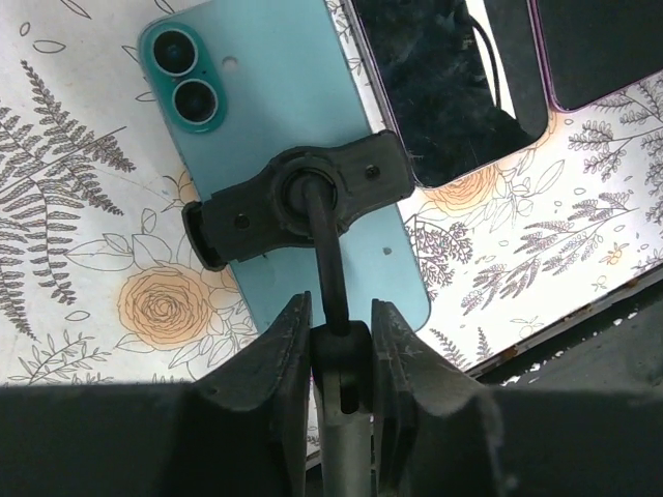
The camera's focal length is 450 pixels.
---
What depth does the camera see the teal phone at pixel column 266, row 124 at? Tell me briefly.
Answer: It's roughly 6.5 inches from the lens.
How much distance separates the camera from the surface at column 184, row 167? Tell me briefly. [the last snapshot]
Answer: About 7.1 inches.
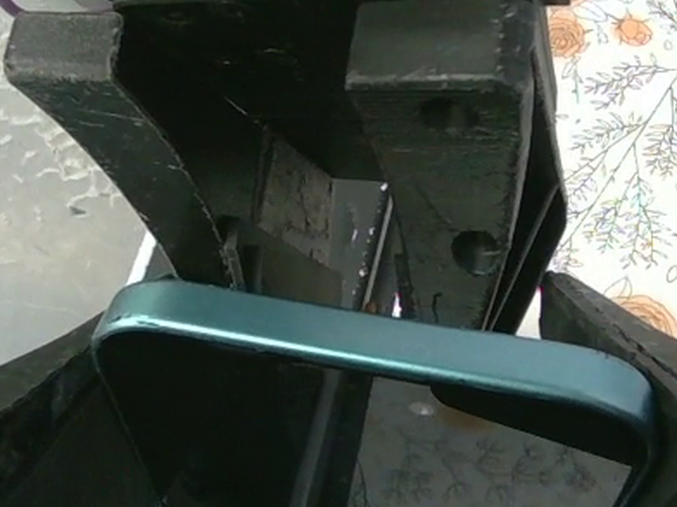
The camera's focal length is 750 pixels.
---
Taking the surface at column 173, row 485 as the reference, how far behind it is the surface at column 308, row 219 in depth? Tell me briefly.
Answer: Roughly 1.0 inches farther from the camera.
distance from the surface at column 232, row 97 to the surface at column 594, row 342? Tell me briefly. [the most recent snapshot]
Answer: Around 2.7 inches, point to point.
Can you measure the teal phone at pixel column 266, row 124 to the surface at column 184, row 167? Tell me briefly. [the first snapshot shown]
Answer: I get 1.6 inches.
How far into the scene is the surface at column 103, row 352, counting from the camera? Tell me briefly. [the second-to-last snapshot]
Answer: Looks like 8.0 inches.
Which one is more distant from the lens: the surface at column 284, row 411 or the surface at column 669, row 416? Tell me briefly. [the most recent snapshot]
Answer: Looks like the surface at column 284, row 411.
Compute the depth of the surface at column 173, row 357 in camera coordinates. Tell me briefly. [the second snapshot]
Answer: About 4.0 inches from the camera.
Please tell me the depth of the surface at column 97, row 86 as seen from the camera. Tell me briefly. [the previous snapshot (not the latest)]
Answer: 6.6 inches, roughly.
